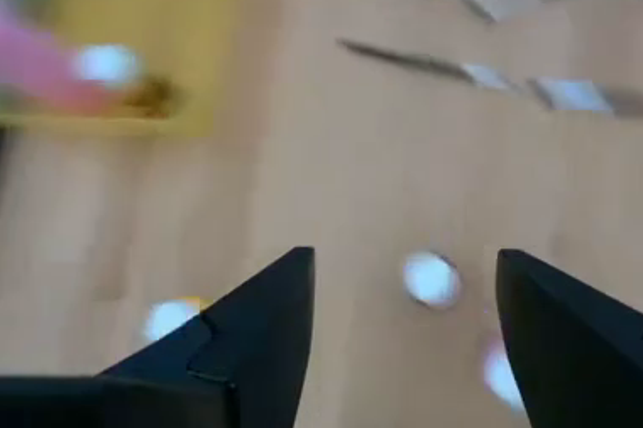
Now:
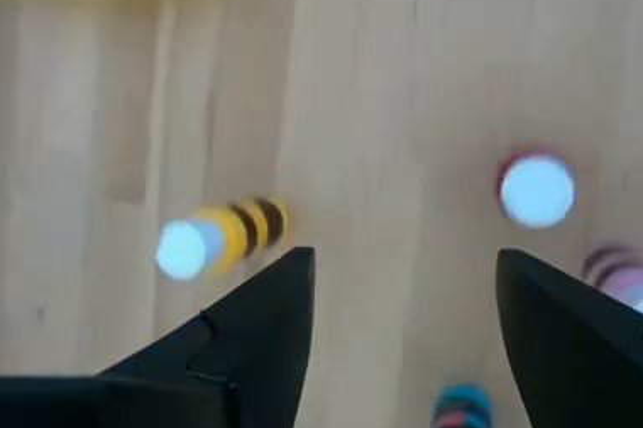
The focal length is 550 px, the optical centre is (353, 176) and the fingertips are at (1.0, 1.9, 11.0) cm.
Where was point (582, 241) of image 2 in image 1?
[475, 326]
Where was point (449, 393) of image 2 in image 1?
out of view
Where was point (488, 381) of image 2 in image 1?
out of view
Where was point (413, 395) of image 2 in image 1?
out of view
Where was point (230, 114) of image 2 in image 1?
[205, 229]
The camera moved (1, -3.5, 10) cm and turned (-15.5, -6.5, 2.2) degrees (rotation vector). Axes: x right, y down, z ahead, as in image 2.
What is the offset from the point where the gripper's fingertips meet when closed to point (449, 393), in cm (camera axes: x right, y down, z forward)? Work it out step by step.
Same point in image 1: out of view, so can't triangulate
Depth ≈ 32.4 cm
Right of the camera = (x - centre x) · depth / focal length = (449 - 353) · 32.4 / 550 = 5.7 cm
Down from the camera = (y - centre y) · depth / focal length = (393 - 176) · 32.4 / 550 = 12.8 cm
From the fingertips = (right, down, depth) - fingertips = (5.7, 12.8, 32.4) - (1.0, 1.9, 11.0) = (4.7, 10.9, 21.4) cm
Would the fingertips close on that exact spot? no
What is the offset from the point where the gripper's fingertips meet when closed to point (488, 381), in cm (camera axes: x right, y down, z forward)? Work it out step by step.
Same point in image 1: out of view, so can't triangulate
Depth ≈ 32.1 cm
Right of the camera = (x - centre x) · depth / focal length = (488 - 353) · 32.1 / 550 = 7.9 cm
Down from the camera = (y - centre y) · depth / focal length = (381 - 176) · 32.1 / 550 = 12.0 cm
From the fingertips = (right, down, depth) - fingertips = (7.9, 12.0, 32.1) - (1.0, 1.9, 11.0) = (6.9, 10.1, 21.1) cm
Would the fingertips close on that exact spot? no
